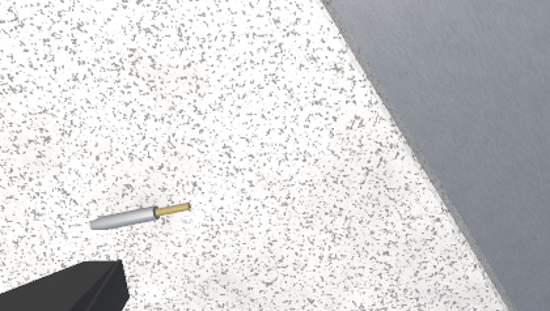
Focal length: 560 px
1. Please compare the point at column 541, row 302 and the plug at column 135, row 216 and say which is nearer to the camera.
the plug at column 135, row 216
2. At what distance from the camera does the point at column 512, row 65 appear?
46.2 inches
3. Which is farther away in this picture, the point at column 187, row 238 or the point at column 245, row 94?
the point at column 187, row 238
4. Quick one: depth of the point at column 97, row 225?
11.9 inches
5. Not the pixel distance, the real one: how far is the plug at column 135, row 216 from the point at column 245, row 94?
3.4 inches
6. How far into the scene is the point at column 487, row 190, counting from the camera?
52.0 inches
